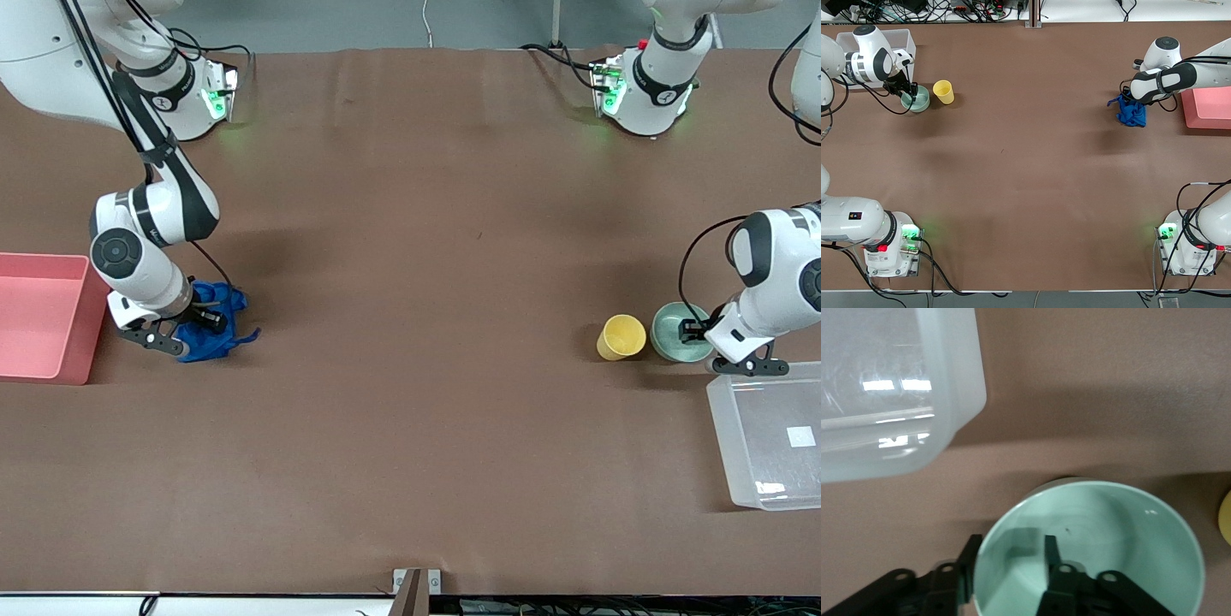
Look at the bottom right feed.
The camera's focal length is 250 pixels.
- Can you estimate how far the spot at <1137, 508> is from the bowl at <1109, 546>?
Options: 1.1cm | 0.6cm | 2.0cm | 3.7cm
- 3.7cm
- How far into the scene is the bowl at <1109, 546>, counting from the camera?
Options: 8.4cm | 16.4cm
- 16.4cm
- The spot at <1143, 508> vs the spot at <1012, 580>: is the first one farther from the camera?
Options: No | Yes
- No
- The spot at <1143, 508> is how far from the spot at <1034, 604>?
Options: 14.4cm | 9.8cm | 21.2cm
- 9.8cm
